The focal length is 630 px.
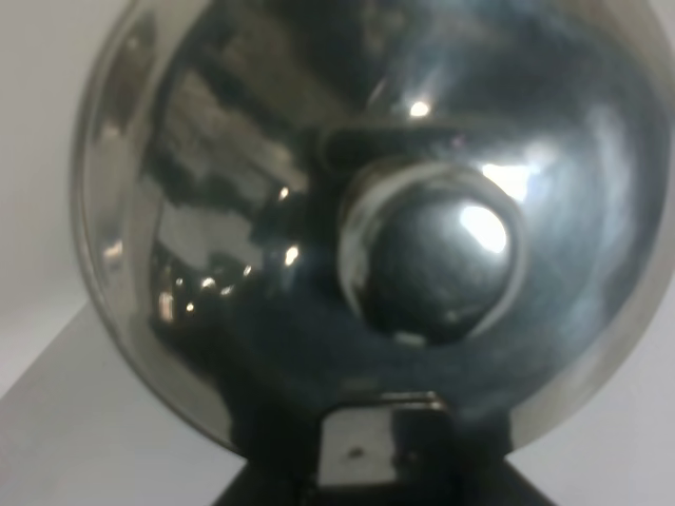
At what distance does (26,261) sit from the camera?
0.224 meters

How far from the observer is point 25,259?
222mm
